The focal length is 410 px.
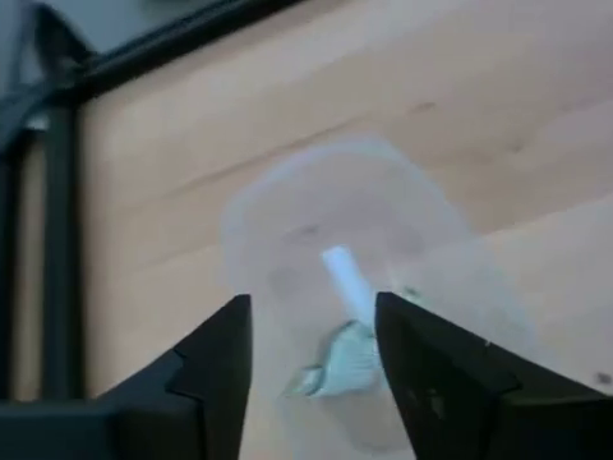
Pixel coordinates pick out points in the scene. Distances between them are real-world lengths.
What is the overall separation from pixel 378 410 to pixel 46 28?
0.360 m

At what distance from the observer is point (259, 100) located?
273 mm

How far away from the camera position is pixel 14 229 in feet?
0.909

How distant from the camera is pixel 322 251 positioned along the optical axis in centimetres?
22.2

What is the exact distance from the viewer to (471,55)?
0.245 m

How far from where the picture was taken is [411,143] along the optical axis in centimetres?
23.4

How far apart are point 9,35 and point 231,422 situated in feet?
9.651

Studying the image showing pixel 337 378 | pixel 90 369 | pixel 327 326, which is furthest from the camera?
pixel 90 369

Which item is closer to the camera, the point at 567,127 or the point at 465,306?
the point at 465,306

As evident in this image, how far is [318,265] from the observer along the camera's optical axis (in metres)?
0.220

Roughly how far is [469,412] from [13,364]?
0.275 meters

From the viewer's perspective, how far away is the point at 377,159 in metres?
0.235

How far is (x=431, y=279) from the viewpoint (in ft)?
0.668

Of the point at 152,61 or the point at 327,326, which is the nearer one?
the point at 327,326

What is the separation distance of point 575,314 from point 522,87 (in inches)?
4.76

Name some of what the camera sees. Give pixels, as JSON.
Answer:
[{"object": "clear plastic bin", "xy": [368, 293]}]

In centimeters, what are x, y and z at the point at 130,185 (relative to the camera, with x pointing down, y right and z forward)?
(-3.0, -12.1, 27.5)

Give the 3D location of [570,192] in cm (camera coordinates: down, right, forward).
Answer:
(-1.8, 12.3, 20.4)
